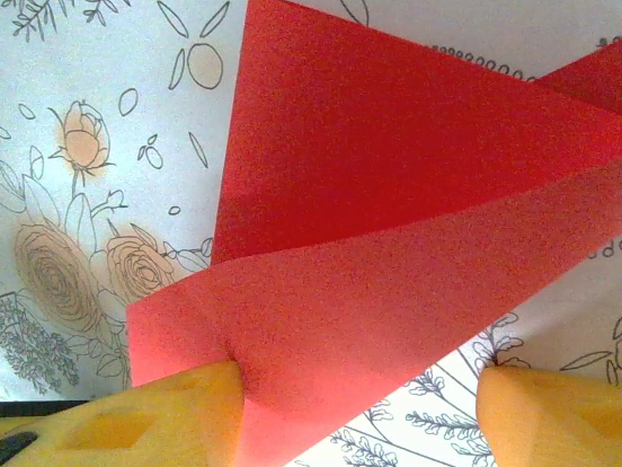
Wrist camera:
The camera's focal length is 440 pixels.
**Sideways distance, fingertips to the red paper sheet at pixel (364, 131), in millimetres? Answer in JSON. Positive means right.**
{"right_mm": -1}

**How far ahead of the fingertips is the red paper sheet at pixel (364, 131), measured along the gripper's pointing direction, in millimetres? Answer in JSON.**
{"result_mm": 7}

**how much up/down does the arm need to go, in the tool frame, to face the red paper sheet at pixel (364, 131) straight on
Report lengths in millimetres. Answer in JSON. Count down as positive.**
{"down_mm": -52}

